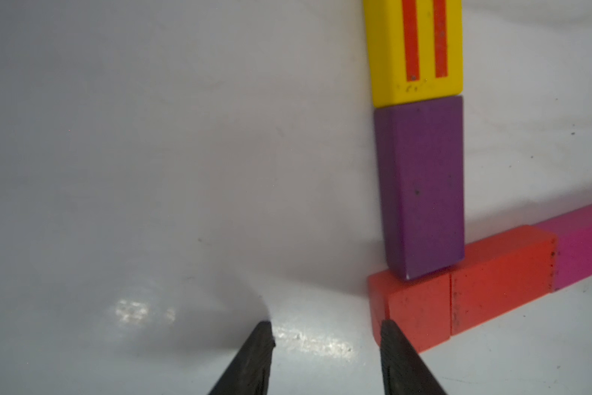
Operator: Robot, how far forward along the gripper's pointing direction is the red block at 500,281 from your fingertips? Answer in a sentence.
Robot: Measured along the approach axis, the fingertips are short of the red block at 500,281 by 1.7 cm.
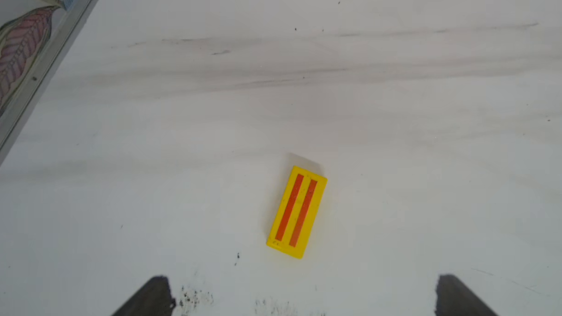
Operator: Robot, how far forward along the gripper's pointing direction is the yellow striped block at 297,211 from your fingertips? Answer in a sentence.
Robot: Measured along the approach axis, the fingertips are short of the yellow striped block at 297,211 by 11.5 cm.
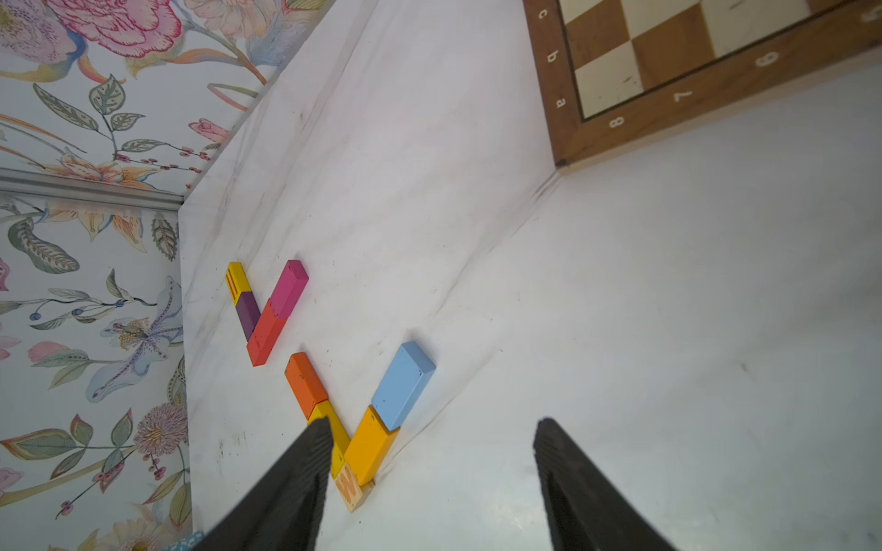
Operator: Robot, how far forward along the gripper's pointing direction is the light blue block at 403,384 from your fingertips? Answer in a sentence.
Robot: Measured along the approach axis, the fingertips are short of the light blue block at 403,384 by 10.8 cm.
